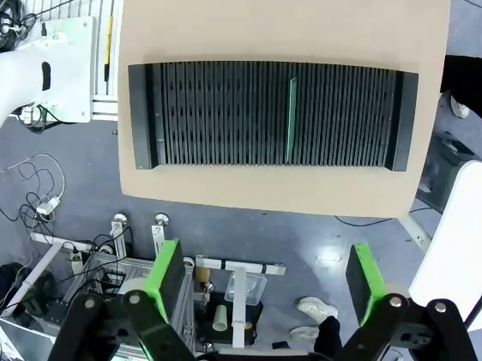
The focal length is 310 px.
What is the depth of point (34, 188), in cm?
152.0
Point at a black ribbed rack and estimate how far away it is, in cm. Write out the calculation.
Location: (209, 114)
Edge pixels: (272, 165), (273, 62)
Size in the image = √((273 − 272)² + (165 − 62)²) = 103 px
Real size ≈ 17.7 cm
Depth = focal length × real size ÷ size in the image = 310 × 17.7 ÷ 103 = 53.3 cm
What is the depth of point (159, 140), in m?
0.51
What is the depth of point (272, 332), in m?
1.94
